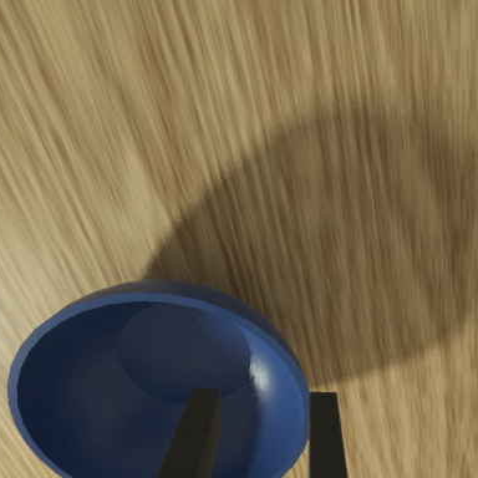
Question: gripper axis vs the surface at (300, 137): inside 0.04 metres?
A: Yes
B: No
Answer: B: No

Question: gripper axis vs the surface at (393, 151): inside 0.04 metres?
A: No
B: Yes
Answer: A: No

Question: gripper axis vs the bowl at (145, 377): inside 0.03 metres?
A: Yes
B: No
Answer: B: No

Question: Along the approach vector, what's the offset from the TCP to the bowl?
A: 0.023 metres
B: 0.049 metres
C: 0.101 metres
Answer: B: 0.049 metres

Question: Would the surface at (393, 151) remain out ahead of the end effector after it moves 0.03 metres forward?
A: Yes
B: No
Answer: A: Yes

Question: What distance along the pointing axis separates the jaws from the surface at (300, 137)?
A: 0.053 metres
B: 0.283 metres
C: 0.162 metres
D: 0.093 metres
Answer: A: 0.053 metres

